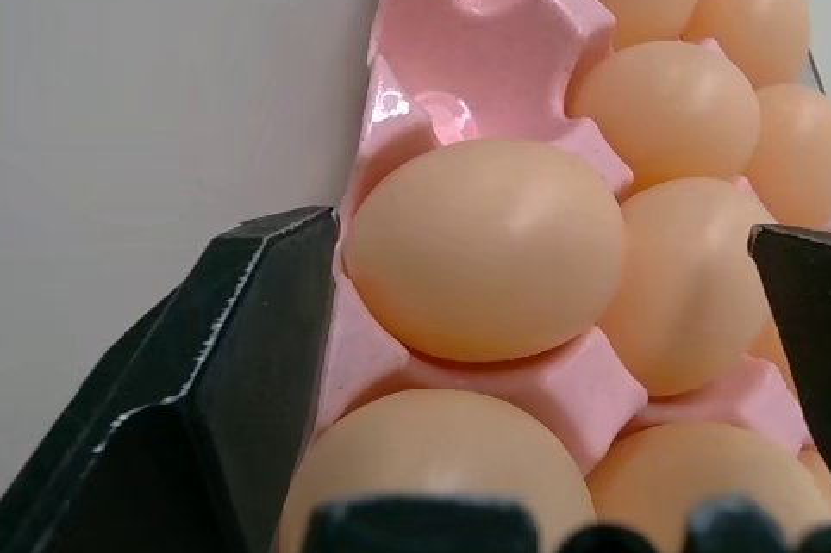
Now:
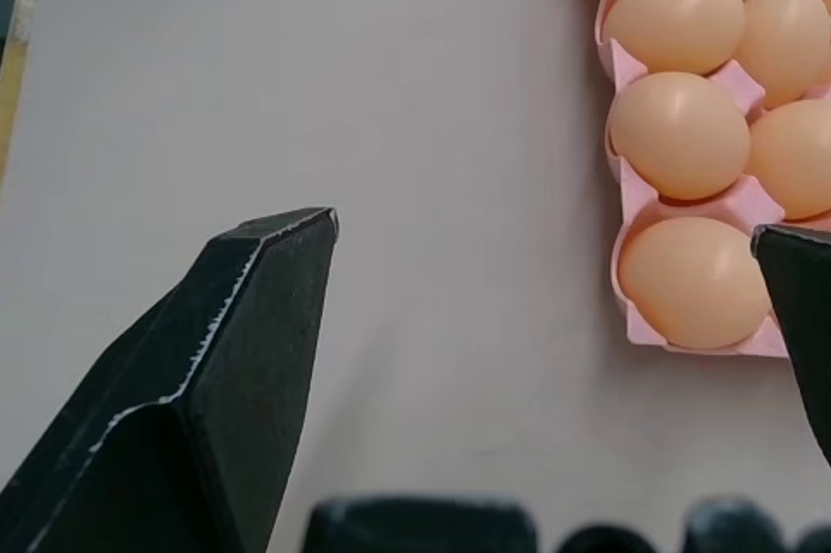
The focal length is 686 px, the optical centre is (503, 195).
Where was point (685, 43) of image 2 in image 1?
[495, 311]
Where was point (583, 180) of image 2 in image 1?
hidden
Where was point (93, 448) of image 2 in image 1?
on the gripper
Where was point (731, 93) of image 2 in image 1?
[583, 405]
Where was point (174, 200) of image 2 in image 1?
out of view
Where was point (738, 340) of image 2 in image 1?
out of view
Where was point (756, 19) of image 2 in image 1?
[651, 242]
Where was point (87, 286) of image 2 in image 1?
out of view
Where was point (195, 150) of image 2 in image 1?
out of view
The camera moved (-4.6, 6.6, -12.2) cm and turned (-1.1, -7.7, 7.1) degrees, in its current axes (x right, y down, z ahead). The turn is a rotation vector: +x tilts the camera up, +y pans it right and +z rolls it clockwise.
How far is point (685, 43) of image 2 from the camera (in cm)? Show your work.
Same point in image 1: (495, 311)
Lens distortion: small
Corrected for the turn = (495, 311) rotated by (1.1, 7.7, -7.1) degrees = (601, 293)
Disparity in y = 293 - 43 = 250 px
Pixels from centre = 293 - 195 = 98 px
Depth = (focal length * move down - pixels from centre * move ahead) / disparity = (686 * 6.6 - 98 * (-12.2)) / 250 = (4527.6 - (-1195.6)) / 250 = 5723.2 / 250 = 22.9 cm
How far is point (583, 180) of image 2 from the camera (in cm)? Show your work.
Same point in image 1: hidden, so can't triangulate
Estimated depth: about 24.3 cm
